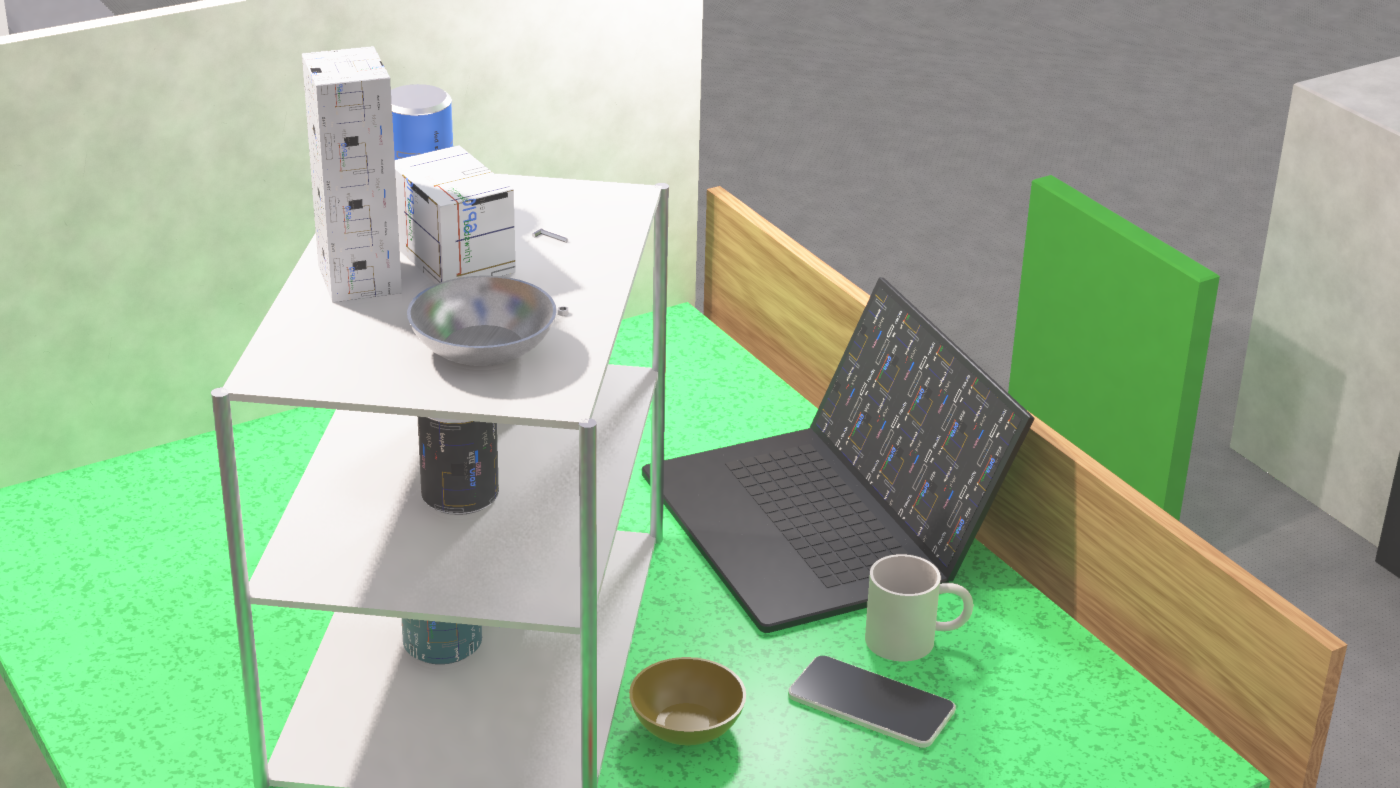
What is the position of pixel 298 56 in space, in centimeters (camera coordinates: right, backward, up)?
(-44.7, -242.6, 37.6)

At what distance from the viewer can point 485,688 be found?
2.180m

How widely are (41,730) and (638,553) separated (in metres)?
0.649

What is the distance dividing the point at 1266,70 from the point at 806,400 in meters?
3.794

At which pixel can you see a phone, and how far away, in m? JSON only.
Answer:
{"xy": [872, 701], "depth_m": 2.176}

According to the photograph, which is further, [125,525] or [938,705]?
[125,525]

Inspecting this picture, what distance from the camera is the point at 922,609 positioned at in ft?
7.268

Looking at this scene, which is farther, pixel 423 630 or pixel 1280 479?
pixel 1280 479

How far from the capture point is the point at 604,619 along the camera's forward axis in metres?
2.282

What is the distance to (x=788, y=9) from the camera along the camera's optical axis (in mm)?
6385

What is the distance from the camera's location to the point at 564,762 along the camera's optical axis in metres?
2.087

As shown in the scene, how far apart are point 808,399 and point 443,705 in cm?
77.8

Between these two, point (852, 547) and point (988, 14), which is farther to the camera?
point (988, 14)

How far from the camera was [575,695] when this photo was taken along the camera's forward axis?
7.132 feet

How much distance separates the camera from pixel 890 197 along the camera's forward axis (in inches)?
209.73

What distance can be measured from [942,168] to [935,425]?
3.145m

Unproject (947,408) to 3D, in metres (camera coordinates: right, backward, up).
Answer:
(0.272, -2.396, -0.016)

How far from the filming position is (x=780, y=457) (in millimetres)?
2547
